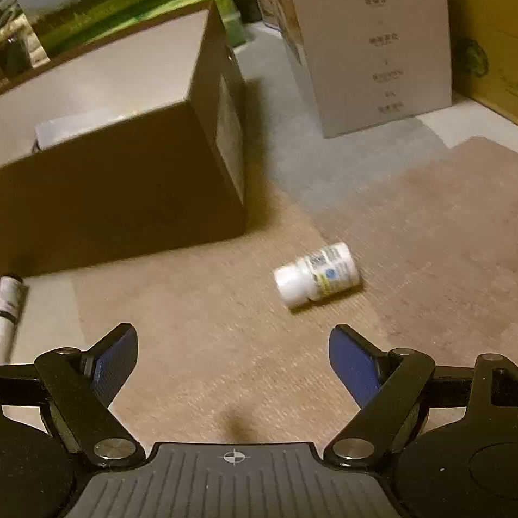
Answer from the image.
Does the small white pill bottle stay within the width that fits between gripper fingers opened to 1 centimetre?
nope
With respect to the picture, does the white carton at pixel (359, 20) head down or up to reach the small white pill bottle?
down
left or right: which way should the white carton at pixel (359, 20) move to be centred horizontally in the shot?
left
